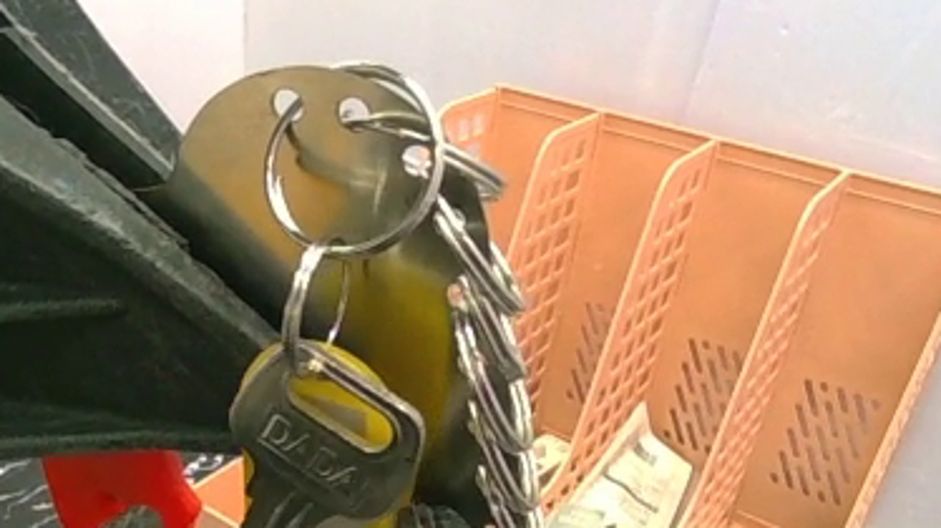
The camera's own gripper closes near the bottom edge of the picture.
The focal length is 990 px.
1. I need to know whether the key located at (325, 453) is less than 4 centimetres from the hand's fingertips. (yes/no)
Yes.
